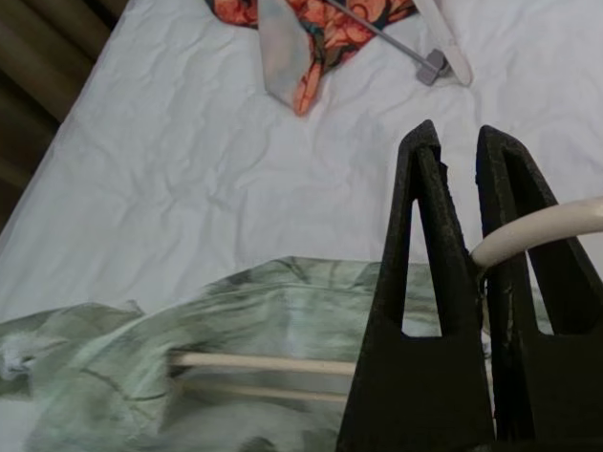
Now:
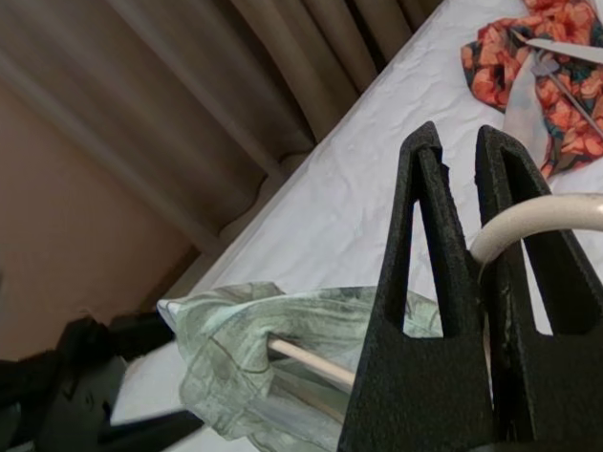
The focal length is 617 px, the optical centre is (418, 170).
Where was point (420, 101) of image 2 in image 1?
[166, 42]
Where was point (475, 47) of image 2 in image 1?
out of view
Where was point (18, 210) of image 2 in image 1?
out of view
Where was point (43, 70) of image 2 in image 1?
out of view
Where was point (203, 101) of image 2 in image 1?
out of view
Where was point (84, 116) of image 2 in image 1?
out of view
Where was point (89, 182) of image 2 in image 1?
out of view
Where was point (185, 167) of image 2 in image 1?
out of view
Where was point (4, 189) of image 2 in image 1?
out of view
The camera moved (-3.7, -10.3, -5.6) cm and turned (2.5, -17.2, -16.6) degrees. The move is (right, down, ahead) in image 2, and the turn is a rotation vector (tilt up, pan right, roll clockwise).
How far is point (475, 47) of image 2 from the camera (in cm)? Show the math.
Match in image 1: out of view, so can't triangulate
Estimated depth: about 110.7 cm
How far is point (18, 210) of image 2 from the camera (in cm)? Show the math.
Match in image 1: out of view, so can't triangulate
Estimated depth: about 151.3 cm
